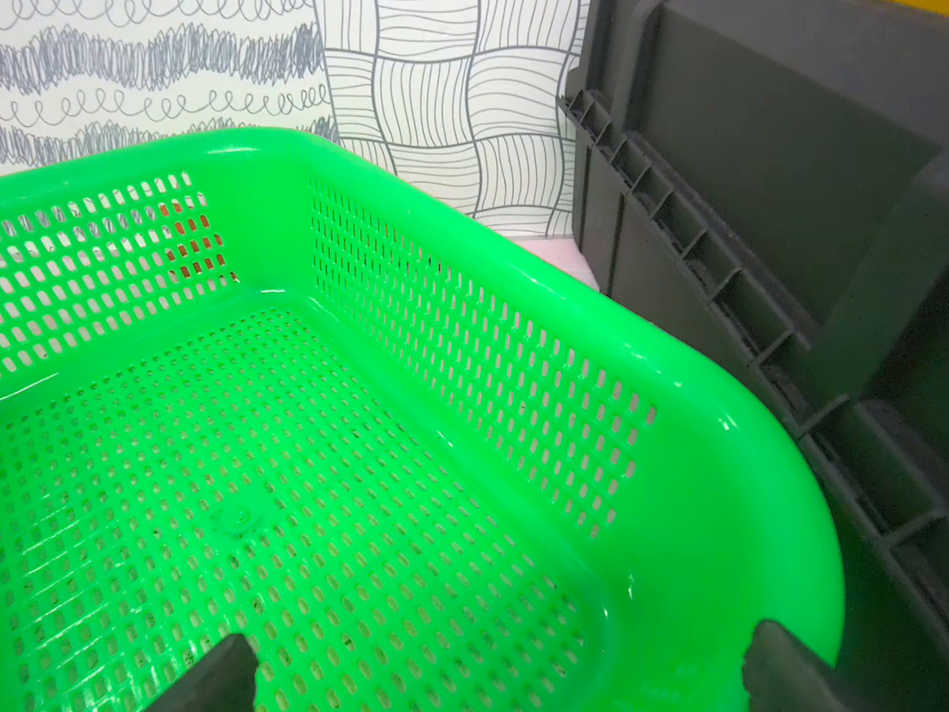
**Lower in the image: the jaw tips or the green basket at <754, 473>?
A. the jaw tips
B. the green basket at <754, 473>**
A. the jaw tips

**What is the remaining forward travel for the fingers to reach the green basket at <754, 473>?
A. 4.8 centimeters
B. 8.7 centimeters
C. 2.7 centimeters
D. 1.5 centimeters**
A. 4.8 centimeters

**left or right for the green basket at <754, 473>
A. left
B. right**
B. right

